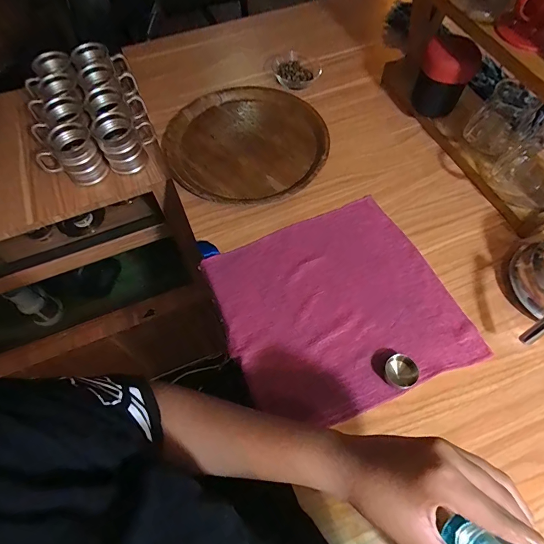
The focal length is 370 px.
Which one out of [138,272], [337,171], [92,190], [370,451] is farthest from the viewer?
[138,272]

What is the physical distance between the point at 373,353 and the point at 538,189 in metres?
0.36

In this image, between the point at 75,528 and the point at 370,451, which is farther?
the point at 370,451

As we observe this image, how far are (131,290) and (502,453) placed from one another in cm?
98.0

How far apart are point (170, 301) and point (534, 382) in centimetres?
87.2

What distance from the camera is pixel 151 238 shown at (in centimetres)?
84.4

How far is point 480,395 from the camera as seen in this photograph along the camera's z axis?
18.96 inches

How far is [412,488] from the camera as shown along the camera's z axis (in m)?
0.27

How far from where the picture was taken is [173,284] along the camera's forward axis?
113.6cm

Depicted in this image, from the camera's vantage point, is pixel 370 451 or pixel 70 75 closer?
pixel 370 451

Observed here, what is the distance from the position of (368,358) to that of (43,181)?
663 mm

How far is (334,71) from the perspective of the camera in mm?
749

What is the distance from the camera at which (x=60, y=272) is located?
2.740 feet

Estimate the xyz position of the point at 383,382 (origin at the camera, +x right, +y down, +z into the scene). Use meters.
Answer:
(0.147, 0.146, 0.490)

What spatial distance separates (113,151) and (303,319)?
452 mm

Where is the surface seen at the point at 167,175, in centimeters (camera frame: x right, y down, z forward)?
(-19.9, -18.5, 70.7)

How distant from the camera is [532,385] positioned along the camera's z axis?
486 millimetres

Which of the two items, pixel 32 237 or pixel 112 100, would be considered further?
pixel 32 237

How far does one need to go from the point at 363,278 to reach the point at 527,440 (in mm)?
285

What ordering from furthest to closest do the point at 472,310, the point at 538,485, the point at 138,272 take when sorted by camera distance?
the point at 138,272 > the point at 472,310 > the point at 538,485

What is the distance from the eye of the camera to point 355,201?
62.2 cm

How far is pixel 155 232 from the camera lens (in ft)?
2.75

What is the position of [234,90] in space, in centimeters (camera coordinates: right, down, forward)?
(-7.4, -35.5, 72.5)
